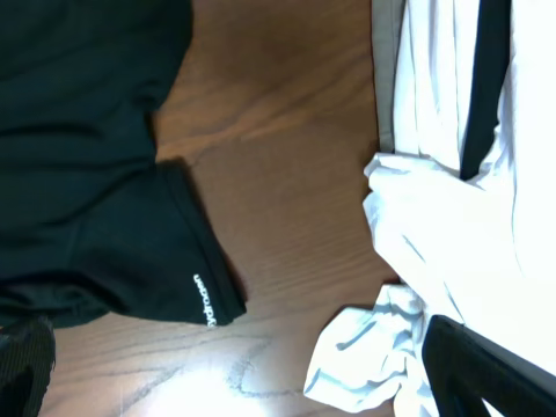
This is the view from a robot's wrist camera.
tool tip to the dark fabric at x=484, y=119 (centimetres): 31.6
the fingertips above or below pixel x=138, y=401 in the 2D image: above
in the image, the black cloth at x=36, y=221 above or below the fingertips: above
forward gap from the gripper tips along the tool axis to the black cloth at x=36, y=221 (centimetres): 23.8
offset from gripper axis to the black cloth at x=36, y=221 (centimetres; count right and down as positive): -18.9, 8.6
